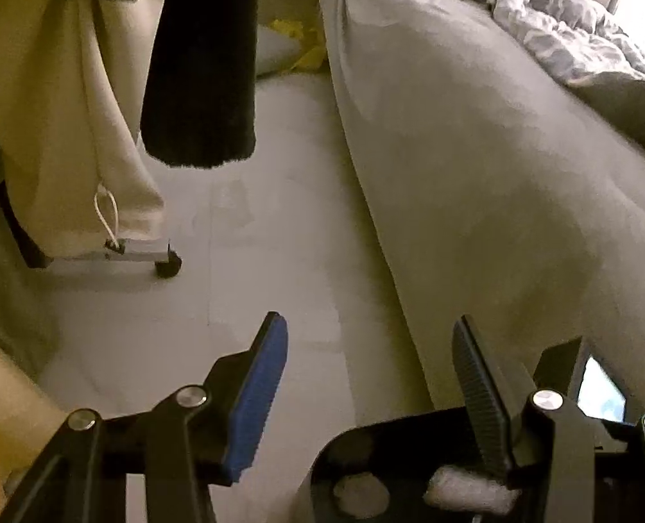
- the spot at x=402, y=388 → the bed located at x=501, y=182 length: 371 mm
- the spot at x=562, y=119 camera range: 426 mm
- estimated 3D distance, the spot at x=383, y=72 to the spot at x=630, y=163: 523 mm
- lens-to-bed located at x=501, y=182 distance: 416 mm
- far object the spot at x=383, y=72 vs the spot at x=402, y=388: the spot at x=383, y=72
